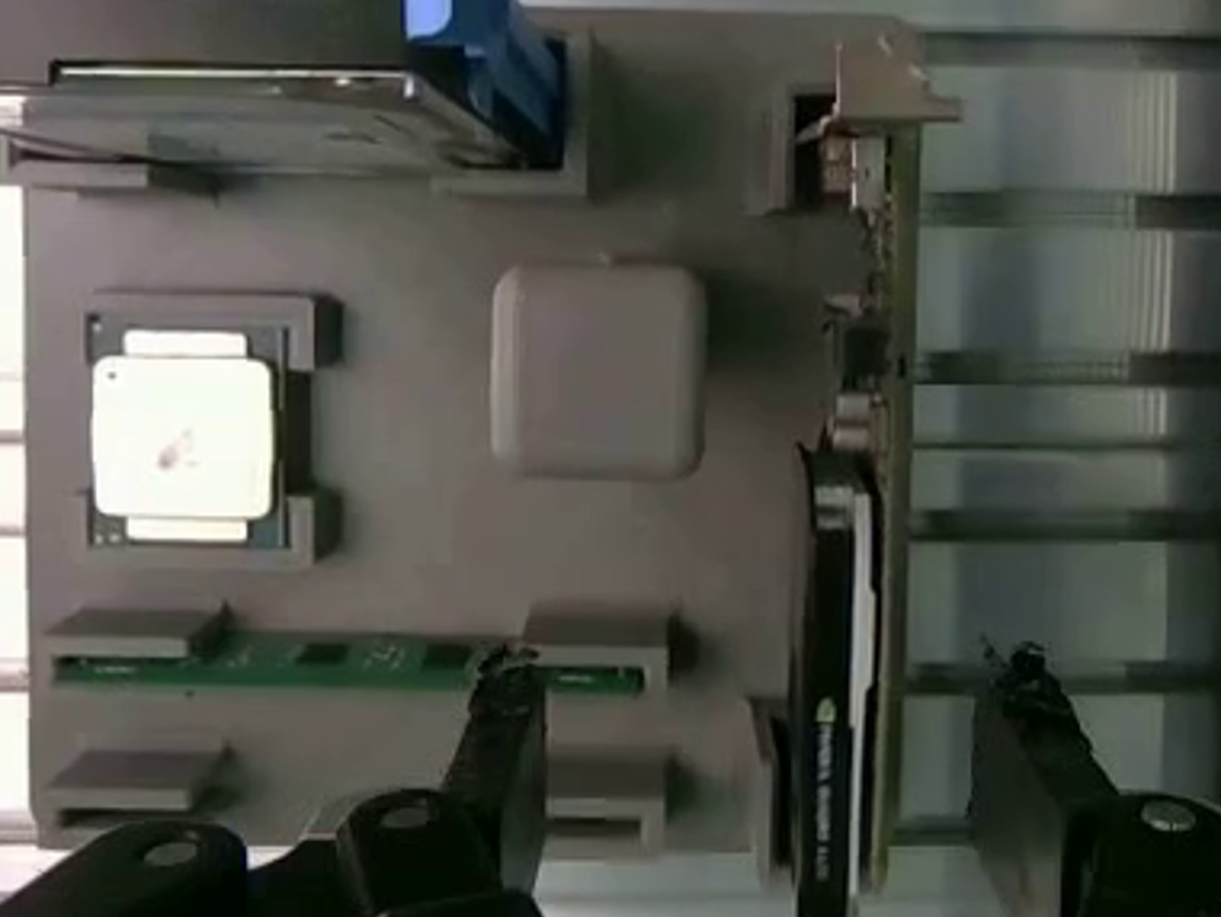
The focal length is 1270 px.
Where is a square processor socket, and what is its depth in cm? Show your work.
Position in the image: (177, 421)
Edge pixels: (91, 448), (274, 448)
Size in pixels = 274 - 91 = 183 px
Real size ≈ 4.2 cm
Depth = focal length * real size / size in pixels = 1270 * 4.2 / 183 = 29.1 cm
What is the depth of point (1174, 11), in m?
0.312
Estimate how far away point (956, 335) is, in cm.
31.7
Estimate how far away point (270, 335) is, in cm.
29.6
